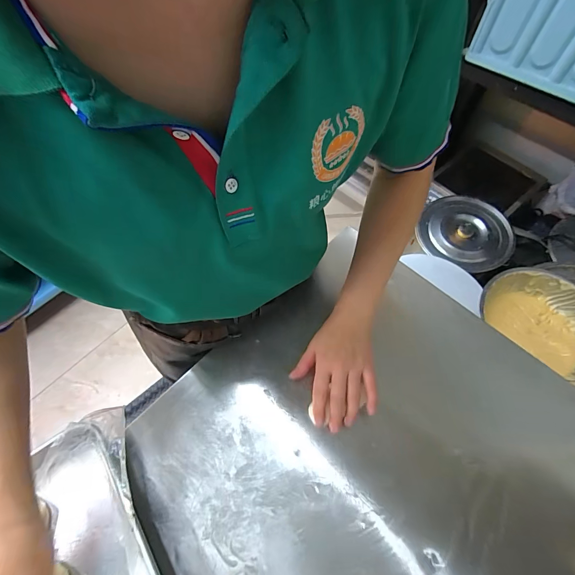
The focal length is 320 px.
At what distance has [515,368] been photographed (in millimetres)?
481

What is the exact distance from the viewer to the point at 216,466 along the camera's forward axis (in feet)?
1.399

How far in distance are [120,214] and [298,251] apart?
16.0 cm

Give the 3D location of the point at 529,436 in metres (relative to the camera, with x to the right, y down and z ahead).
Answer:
(0.339, 0.208, 0.450)

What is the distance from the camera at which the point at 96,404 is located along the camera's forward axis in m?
1.297

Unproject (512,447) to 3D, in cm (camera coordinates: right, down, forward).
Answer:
(31.5, 22.4, 45.0)

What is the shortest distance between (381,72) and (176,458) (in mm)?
480

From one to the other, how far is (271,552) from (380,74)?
0.497 metres

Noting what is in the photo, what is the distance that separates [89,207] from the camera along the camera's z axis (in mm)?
184

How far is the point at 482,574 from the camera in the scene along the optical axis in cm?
39.4

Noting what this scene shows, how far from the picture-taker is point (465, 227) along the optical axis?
3.800 ft

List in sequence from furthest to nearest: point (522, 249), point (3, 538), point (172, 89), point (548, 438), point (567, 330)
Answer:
point (522, 249), point (567, 330), point (548, 438), point (3, 538), point (172, 89)

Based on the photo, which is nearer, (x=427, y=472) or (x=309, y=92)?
(x=309, y=92)

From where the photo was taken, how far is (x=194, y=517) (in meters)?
0.401

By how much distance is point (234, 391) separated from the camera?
47.1 centimetres

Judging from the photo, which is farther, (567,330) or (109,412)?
(567,330)

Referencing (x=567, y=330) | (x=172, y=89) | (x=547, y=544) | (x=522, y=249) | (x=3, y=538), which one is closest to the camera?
(x=172, y=89)

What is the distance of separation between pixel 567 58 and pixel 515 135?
1033 mm

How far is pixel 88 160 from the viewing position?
16.9cm

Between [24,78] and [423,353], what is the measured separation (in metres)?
0.573

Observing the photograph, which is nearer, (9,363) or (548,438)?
(9,363)

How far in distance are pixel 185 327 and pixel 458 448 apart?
17.26 inches

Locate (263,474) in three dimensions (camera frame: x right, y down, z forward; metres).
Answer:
(-0.031, 0.246, 0.423)
